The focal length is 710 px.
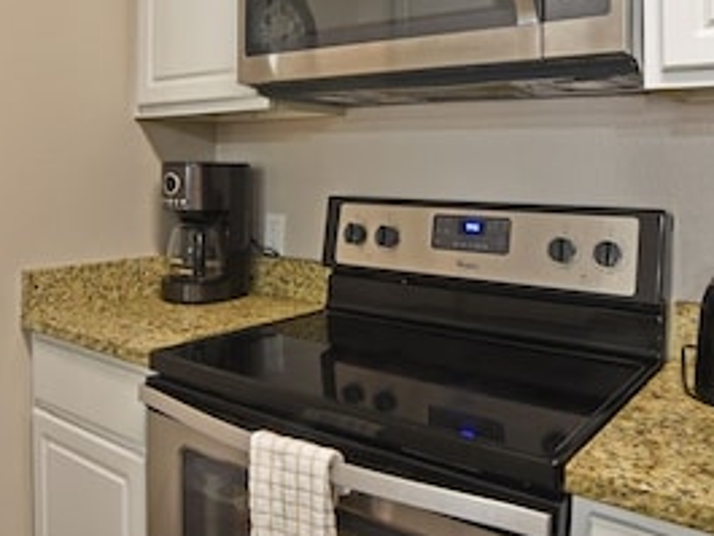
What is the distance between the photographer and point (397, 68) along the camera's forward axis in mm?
1345

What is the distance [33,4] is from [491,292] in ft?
4.25

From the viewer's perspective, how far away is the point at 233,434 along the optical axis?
125 cm

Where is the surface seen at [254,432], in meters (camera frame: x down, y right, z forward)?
(0.27, -0.18, 1.23)

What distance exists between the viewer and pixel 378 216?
1784 millimetres

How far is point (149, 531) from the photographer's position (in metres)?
1.47

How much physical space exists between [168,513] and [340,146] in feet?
3.23

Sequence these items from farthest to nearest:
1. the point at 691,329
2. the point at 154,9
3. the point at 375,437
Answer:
the point at 154,9, the point at 691,329, the point at 375,437

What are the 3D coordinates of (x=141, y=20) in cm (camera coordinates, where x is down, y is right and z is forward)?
(-68, -59, 180)

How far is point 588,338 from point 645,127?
1.43 feet

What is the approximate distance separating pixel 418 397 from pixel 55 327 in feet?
2.91

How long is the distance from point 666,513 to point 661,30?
0.71 metres

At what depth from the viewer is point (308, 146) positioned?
196cm

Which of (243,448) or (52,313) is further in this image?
(52,313)

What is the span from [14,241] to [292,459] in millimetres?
956

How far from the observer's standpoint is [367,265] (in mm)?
1789

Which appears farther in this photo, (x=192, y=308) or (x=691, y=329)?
(x=192, y=308)

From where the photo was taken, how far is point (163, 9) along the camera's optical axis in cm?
175

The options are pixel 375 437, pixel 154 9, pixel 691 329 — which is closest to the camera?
pixel 375 437

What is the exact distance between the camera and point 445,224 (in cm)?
169

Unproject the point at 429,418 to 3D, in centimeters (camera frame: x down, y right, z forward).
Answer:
(22, 10, 115)

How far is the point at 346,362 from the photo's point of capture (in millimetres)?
1429

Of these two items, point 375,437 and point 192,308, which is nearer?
point 375,437
